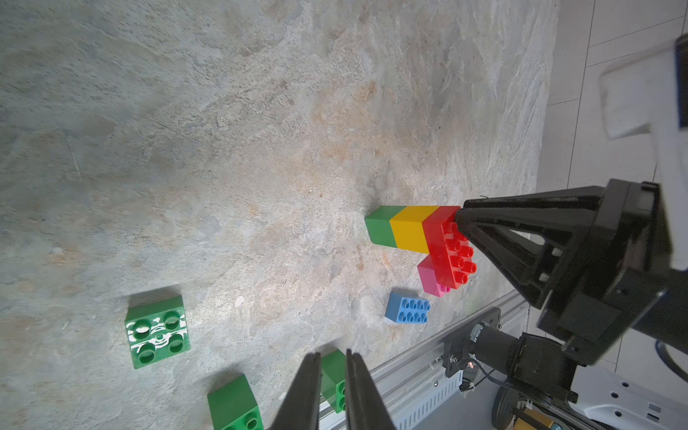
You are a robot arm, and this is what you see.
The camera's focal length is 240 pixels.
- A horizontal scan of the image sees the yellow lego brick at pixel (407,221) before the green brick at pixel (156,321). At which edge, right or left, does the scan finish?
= left
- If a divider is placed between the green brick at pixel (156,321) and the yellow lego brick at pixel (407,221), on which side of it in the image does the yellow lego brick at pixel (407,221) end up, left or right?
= right
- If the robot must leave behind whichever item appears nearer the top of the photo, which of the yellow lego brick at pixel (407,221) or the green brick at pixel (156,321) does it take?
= the green brick
